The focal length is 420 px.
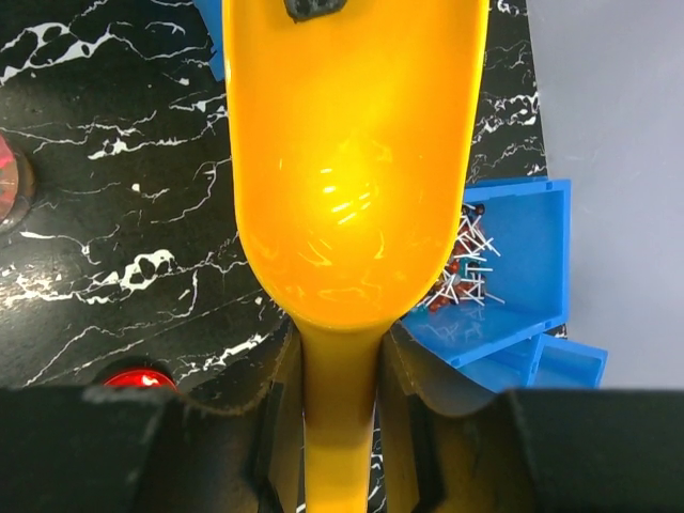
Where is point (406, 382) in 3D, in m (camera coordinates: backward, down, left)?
(-0.083, 0.024, -0.012)

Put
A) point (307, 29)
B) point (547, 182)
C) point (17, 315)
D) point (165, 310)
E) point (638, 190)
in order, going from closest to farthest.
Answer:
point (307, 29), point (17, 315), point (165, 310), point (547, 182), point (638, 190)

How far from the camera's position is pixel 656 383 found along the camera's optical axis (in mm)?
565

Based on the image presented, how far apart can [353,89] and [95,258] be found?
27.7 cm

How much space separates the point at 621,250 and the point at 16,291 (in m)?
0.638

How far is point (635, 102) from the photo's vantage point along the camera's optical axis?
464mm

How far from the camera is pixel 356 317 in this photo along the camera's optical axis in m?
0.111

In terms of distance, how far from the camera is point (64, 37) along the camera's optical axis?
28.1 cm

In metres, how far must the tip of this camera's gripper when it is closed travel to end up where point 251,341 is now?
0.249

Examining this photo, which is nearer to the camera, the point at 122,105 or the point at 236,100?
the point at 236,100

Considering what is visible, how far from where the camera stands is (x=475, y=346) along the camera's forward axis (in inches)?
14.95

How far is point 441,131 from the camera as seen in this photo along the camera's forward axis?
0.348 ft

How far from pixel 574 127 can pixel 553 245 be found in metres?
0.197

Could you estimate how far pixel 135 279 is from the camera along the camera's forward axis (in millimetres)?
321

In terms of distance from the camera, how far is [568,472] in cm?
3.0

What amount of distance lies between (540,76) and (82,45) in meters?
0.514

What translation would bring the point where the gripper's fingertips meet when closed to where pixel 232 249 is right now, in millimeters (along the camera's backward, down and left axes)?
(-209, -29, 96)

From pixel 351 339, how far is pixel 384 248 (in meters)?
0.026

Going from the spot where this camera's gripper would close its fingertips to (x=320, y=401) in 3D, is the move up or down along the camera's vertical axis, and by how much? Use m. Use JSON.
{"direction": "down", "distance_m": 0.021}

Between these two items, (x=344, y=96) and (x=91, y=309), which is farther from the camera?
(x=91, y=309)

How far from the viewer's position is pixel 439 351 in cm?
37.3

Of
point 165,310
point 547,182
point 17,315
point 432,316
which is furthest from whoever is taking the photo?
point 432,316

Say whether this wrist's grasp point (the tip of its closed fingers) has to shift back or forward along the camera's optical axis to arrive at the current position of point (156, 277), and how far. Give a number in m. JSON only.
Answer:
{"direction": "forward", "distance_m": 0.180}

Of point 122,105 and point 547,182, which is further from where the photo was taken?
point 547,182

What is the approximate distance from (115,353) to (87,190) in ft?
0.406

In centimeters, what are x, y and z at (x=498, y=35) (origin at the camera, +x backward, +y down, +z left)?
(-50.2, -27.3, -18.4)

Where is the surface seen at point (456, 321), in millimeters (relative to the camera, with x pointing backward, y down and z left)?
(-447, 64, -118)
